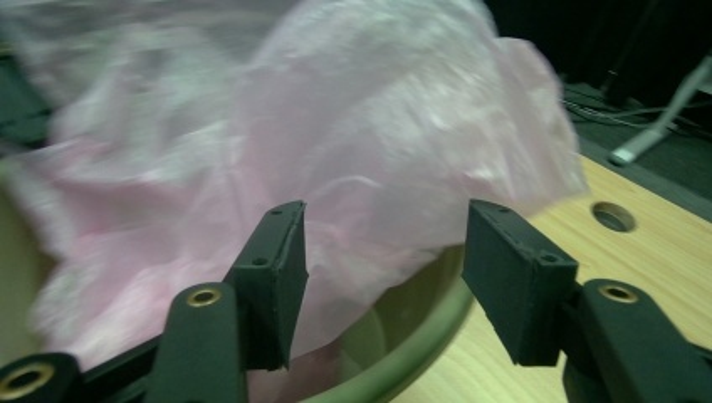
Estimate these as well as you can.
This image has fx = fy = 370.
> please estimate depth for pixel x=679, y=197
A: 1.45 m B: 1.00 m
A: 1.45 m
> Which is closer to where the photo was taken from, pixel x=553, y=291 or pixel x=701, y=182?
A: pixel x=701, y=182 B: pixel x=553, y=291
B: pixel x=553, y=291
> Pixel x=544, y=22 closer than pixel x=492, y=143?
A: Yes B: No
B: No
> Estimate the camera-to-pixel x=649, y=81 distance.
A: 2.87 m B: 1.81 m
B: 1.81 m
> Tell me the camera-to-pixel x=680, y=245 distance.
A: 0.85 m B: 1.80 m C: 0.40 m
C: 0.40 m
